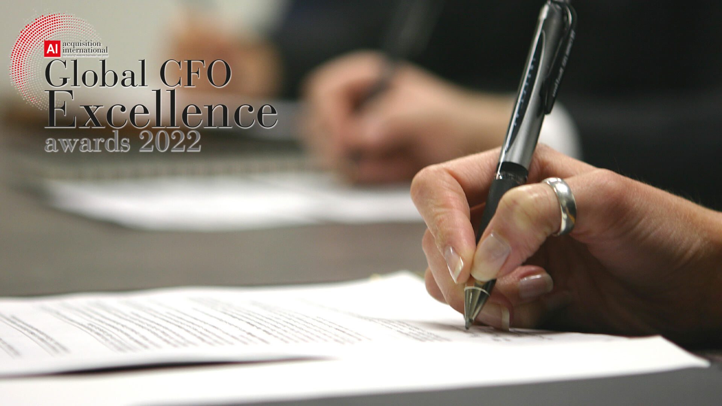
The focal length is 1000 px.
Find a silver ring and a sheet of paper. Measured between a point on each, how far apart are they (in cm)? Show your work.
Silver ring: pixel (564, 204), depth ≈ 34.4 cm
Sheet of paper: pixel (232, 201), depth ≈ 65.1 cm
Offset in the image plane ≈ 15.3 cm
Depth offset = 65.1 − 34.4 = 30.7 cm
Distance = √(offset in the image plane² + depth offset²) = √(15.3² + 30.7²) = 34.3 cm
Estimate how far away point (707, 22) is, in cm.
81.7
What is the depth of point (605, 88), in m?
0.90
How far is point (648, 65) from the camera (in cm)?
85.7
